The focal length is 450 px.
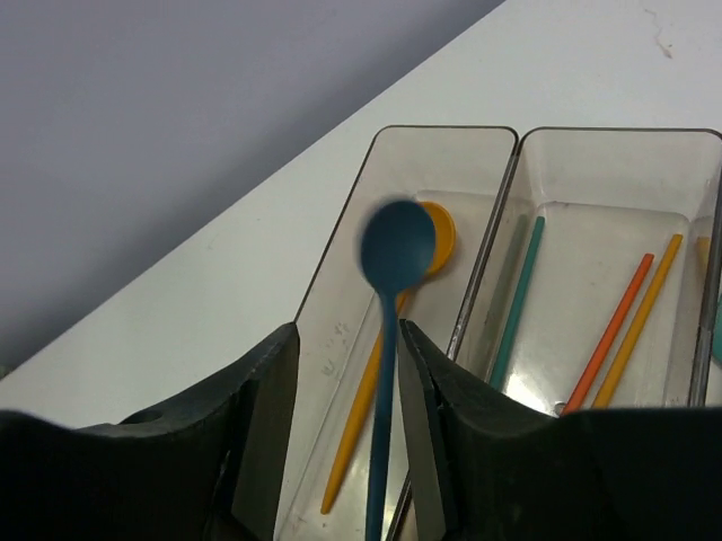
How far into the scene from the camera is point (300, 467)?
237 millimetres

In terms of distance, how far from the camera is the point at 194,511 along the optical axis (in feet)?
0.202

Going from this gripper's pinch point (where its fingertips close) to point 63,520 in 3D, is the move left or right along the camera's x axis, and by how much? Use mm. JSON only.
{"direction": "left", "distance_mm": 21}

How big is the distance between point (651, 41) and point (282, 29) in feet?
0.787

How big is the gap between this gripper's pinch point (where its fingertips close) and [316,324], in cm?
7.4

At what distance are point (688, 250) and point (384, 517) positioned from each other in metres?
0.192

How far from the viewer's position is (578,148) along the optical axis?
203mm

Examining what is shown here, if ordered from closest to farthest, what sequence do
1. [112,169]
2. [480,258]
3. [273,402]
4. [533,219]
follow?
[273,402]
[480,258]
[533,219]
[112,169]

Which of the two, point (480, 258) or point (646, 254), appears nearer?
point (480, 258)

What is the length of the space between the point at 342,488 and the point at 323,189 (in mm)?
201

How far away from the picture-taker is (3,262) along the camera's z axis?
350mm

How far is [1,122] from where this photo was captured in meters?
0.282

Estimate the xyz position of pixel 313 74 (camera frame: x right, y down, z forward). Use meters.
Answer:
(-0.038, -0.152, 0.339)

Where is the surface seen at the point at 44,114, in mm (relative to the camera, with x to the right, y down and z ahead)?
(-208, -104, 287)

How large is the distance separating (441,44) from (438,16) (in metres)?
0.023

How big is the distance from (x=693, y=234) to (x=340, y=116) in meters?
0.263

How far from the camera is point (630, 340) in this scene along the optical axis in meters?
0.201

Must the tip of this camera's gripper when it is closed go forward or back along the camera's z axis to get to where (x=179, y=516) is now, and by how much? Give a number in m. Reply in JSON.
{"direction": "back", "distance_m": 0.090}

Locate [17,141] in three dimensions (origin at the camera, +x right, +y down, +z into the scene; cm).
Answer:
(-23.0, -8.8, 29.3)

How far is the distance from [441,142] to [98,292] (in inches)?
13.00

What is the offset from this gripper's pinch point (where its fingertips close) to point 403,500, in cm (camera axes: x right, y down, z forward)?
(2.0, 6.3, 1.0)

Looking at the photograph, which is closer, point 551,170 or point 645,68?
point 551,170

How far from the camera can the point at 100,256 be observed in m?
0.372

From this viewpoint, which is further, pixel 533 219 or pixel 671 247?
pixel 533 219

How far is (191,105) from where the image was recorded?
1.045 feet

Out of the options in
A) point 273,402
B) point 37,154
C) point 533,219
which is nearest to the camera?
point 273,402

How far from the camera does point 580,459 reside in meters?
0.032
